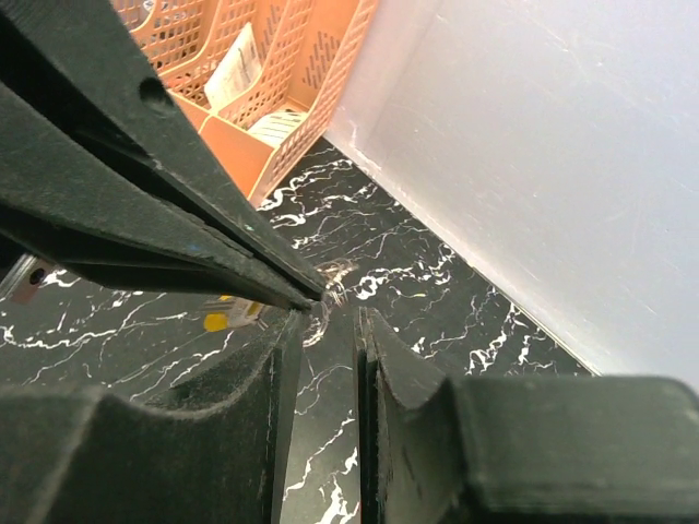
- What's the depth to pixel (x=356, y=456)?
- 37.9 centimetres
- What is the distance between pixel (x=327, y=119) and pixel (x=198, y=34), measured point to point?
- 23.1 centimetres
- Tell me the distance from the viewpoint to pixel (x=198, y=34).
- 65.0 centimetres
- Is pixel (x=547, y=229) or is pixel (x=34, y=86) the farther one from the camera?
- Pixel (x=547, y=229)
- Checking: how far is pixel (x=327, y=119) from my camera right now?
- 69.1 centimetres
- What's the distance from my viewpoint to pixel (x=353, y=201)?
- 62.5 centimetres
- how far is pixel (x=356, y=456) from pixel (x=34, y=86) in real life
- 36.1 centimetres
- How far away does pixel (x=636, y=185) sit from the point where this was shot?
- 49.8 centimetres
